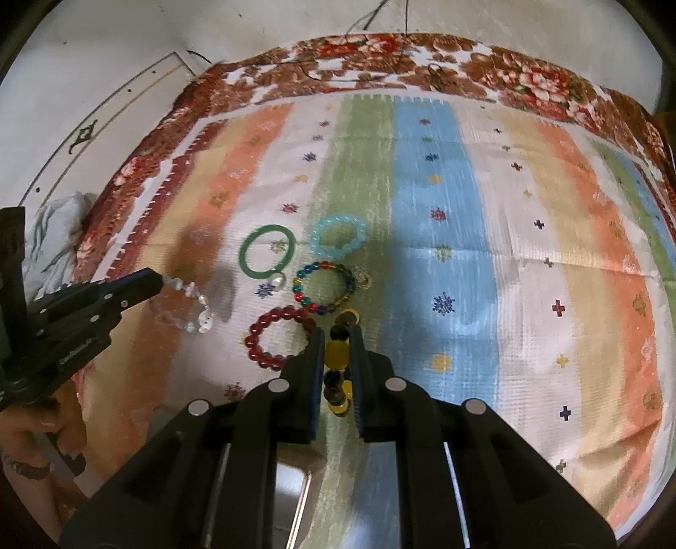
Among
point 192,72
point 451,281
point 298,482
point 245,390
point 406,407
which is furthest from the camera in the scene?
point 192,72

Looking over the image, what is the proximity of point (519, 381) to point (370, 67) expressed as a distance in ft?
2.532

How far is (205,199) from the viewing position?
0.381 m

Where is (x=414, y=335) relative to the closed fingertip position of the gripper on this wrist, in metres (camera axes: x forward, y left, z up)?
(0.102, -0.070, -0.022)

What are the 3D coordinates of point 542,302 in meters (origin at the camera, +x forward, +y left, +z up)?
(0.216, -0.222, -0.032)

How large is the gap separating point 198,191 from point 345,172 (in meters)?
0.264

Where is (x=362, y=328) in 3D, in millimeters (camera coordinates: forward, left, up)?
(243, -23, -53)

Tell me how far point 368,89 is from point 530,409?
0.648m

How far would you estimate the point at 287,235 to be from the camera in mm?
314

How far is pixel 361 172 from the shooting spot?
35.0 cm

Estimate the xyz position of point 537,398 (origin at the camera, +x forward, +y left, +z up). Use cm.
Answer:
(17.2, -19.2, -12.1)

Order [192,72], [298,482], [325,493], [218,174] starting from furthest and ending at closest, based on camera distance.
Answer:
1. [192,72]
2. [218,174]
3. [325,493]
4. [298,482]

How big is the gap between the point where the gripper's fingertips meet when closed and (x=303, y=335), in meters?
0.126

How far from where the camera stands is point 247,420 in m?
0.062

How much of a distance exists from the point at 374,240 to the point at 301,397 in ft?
0.767

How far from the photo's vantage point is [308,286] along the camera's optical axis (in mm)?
275

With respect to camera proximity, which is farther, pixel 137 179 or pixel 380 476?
pixel 137 179

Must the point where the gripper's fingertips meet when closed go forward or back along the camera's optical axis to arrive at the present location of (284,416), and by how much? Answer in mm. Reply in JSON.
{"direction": "back", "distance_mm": 61}

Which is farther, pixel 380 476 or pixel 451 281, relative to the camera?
pixel 451 281

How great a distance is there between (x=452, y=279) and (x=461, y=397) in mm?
119

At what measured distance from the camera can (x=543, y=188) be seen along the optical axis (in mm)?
288

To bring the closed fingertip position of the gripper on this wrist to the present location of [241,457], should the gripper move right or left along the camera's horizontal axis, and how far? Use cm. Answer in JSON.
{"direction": "left", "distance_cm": 2.5}

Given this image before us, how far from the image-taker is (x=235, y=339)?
255mm

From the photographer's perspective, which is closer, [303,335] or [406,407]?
[406,407]

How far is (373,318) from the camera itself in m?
0.247

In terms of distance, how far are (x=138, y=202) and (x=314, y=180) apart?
1.369ft

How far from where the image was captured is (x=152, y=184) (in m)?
0.458
